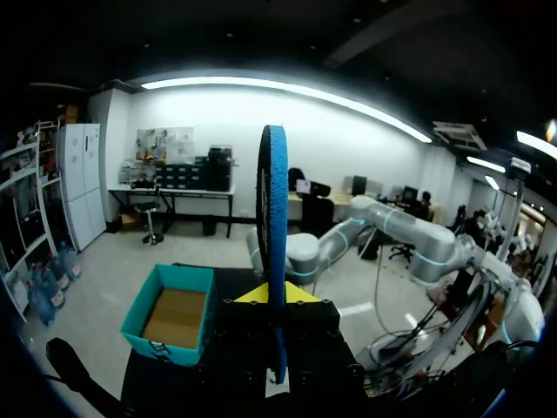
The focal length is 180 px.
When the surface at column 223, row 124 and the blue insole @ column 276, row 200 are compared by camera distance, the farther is the surface at column 223, row 124.
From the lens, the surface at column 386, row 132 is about 10.7 feet away.
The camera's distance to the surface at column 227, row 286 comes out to 2.8 feet.
